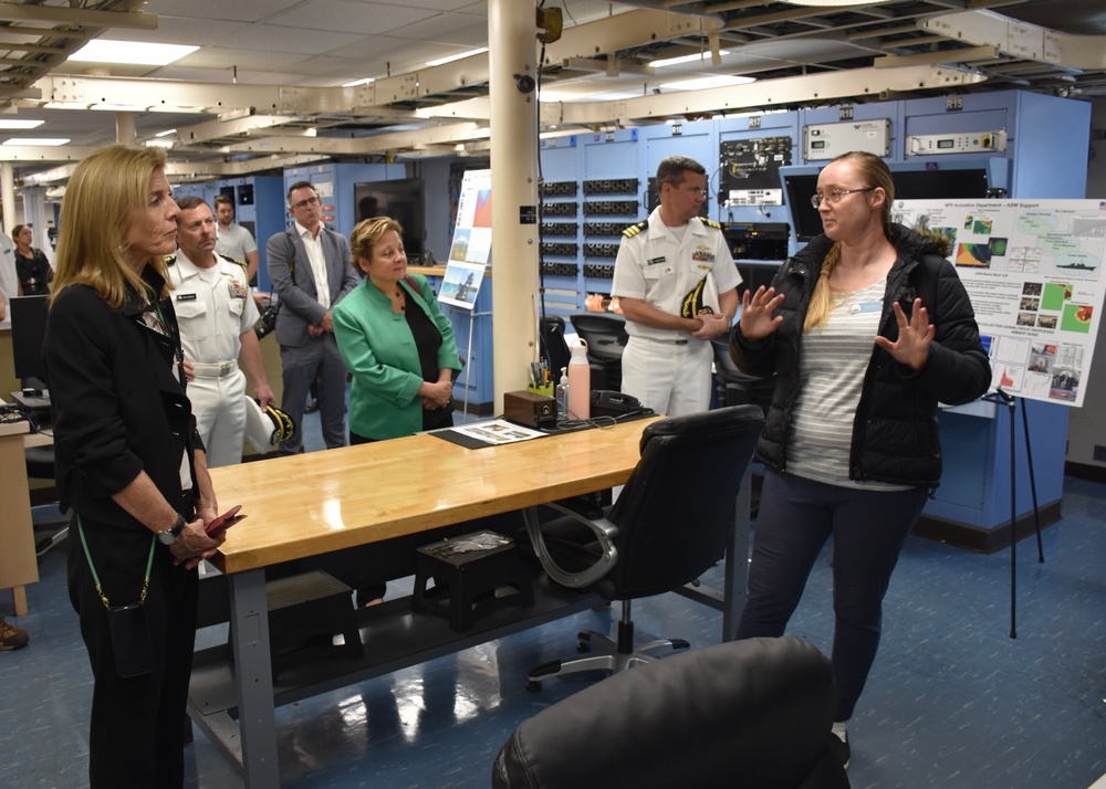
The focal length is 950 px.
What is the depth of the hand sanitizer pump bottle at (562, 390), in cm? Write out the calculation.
Edge pixels: (563, 367), (561, 419)
Physical span ≈ 20.2 cm
Span in pixels = √((563 - 561)² + (419 - 367)²) = 52 px
Depth = focal length · physical span / span in pixels = 950 · 20.2 / 52 = 369.0 cm
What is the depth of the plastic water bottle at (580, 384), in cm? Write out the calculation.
Edge pixels: (579, 339), (579, 420)
Physical span ≈ 31.0 cm
Span in pixels = 420 - 339 = 81 px
Depth = focal length · physical span / span in pixels = 950 · 31.0 / 81 = 363.6 cm
